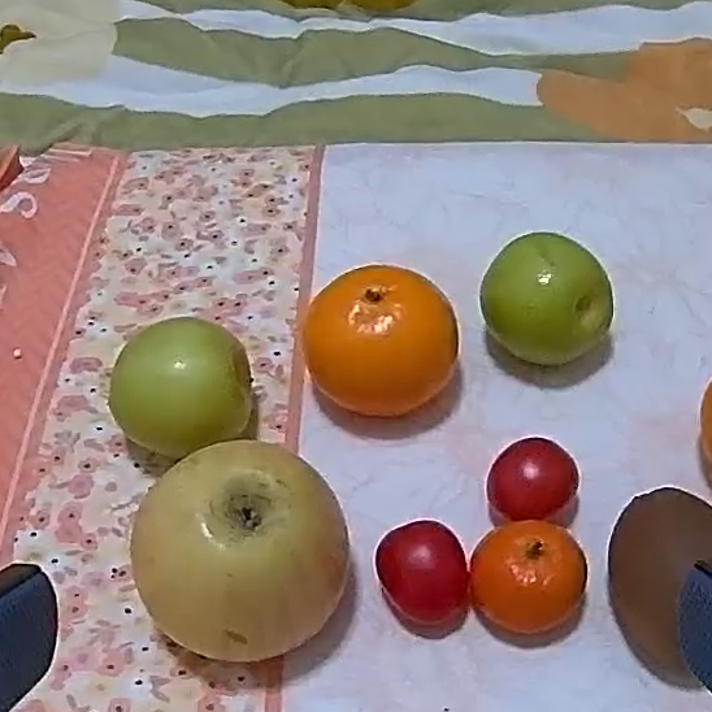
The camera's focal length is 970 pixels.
1. Turn the picture a full 360 degrees. Is the large yellow apple at (x=241, y=554) now to the left or right of the green apple at (x=545, y=290)?
left
2. Tapping the green apple at (x=545, y=290) on its left edge sends it which way, away from the centre or toward the centre of the image?
away from the centre
3. If I flick the large yellow apple at (x=241, y=554) sideways toward whichever left-or-right border of the image is farthest, does it go left or right?
right
